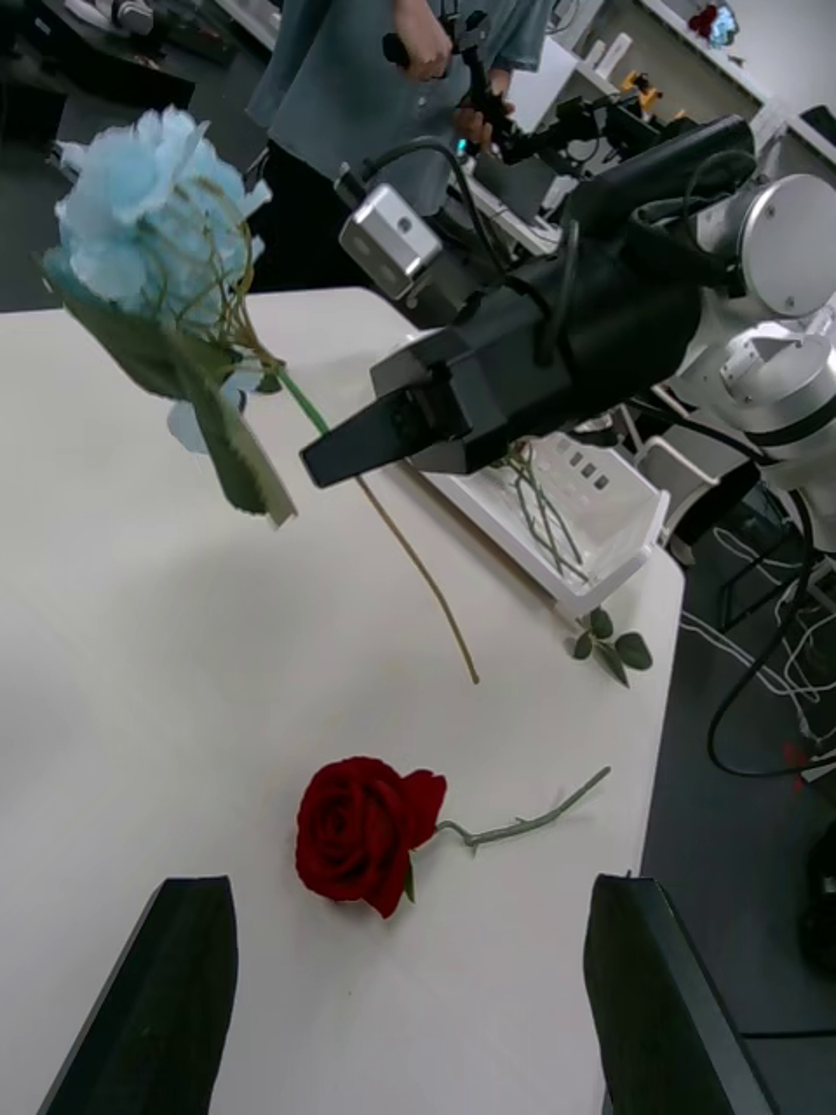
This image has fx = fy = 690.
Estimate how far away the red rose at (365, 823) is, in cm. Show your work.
Physical size ≈ 8.3 cm
Edge pixels: (339, 900), (386, 763)
Size in the image = √((386 - 339)² + (900 - 763)²) = 145 px
Distance from the camera = focal length × physical size / size in the image = 690 × 8.3 / 145 = 39.5 cm
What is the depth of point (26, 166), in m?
2.296
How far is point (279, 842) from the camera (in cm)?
41.0
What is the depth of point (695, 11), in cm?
452.4
